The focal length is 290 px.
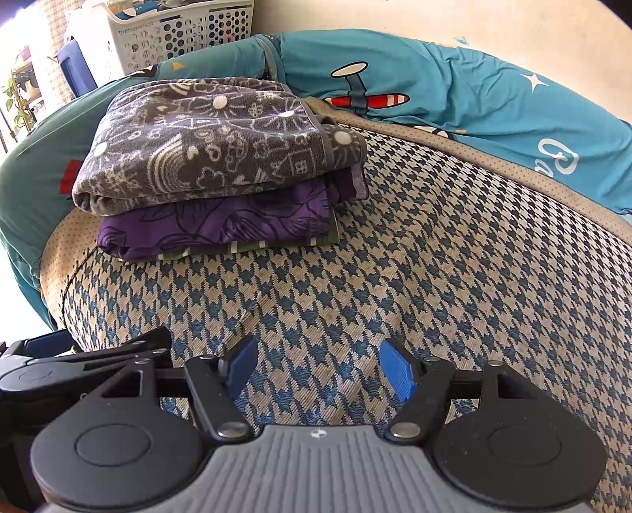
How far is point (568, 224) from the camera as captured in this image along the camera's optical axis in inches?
11.89

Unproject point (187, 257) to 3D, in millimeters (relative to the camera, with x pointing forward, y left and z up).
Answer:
(278, 132, 17)

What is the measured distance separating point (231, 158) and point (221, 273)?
0.346ft

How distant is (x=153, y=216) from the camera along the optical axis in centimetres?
24.5

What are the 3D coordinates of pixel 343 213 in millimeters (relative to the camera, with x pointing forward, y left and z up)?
(326, -29, 68)

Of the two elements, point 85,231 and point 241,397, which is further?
point 85,231

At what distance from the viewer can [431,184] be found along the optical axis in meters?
0.347

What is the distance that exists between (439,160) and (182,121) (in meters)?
0.349

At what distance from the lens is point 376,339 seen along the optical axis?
8.62 inches

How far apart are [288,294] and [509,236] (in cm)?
26.4

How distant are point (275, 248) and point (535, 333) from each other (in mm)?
270

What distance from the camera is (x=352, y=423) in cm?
18.3

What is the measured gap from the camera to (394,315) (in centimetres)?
23.1

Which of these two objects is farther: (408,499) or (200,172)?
(200,172)

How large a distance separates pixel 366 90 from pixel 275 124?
316 millimetres

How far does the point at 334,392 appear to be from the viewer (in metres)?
0.197

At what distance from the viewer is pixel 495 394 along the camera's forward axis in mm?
64

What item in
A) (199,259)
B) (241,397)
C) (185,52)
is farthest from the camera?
(185,52)

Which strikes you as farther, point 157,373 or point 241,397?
point 241,397

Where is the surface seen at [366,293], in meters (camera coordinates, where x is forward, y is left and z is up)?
(0.257, -0.043, -0.017)

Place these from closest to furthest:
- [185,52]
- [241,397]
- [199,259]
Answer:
1. [241,397]
2. [199,259]
3. [185,52]

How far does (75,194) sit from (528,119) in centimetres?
60.3

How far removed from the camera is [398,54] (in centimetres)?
39.1
